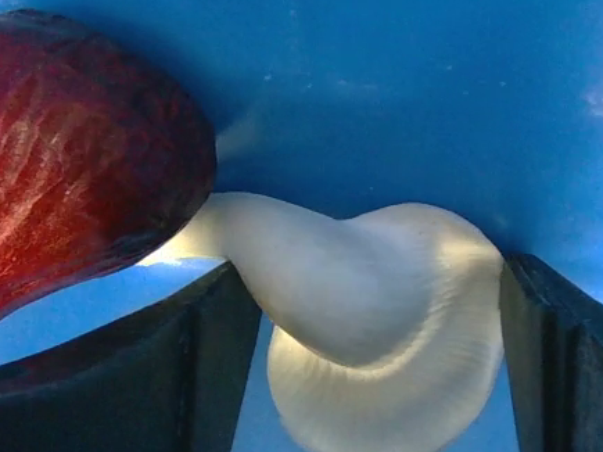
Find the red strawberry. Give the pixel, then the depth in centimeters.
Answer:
(20,187), 9.7 centimeters

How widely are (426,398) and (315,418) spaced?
0.089 ft

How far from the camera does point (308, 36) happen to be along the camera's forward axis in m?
0.110

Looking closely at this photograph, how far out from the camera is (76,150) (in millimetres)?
98

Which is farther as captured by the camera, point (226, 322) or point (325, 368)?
point (325, 368)

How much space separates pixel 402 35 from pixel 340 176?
39mm

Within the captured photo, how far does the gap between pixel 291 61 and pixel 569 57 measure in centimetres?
5.1

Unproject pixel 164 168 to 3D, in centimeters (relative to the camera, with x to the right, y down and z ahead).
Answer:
(-2.3, -1.0, 10.8)

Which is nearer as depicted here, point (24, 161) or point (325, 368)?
point (24, 161)

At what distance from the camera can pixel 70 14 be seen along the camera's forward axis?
117 mm

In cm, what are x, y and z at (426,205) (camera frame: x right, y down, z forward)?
(2.9, -0.5, 13.6)

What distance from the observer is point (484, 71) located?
0.107m

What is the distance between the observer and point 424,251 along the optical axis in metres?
0.132

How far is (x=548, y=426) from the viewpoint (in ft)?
0.319

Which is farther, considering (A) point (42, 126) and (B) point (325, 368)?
(B) point (325, 368)

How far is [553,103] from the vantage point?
10.9 centimetres

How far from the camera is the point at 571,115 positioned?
0.110 meters

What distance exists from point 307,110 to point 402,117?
0.064ft
